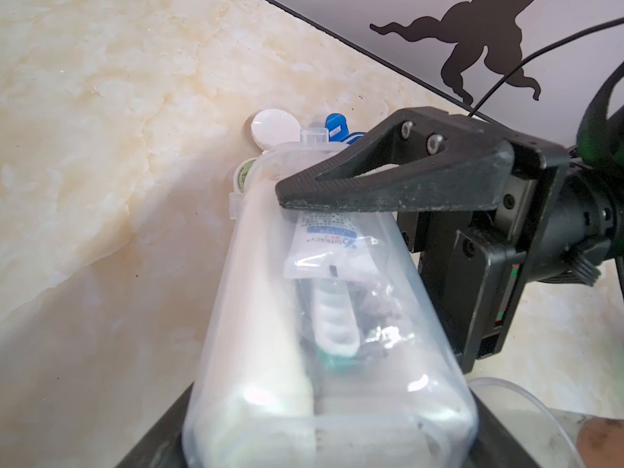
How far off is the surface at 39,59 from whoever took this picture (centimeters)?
The camera is 26.1 cm from the surface at 39,59.
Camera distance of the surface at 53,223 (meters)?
Depth: 0.211 m.
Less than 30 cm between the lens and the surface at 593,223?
yes
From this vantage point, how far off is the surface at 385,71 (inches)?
Roughly 15.2 in.
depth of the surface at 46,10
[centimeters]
It's roughly 28.5 cm from the lens.
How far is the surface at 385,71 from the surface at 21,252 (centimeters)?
Just about 38.9 cm.
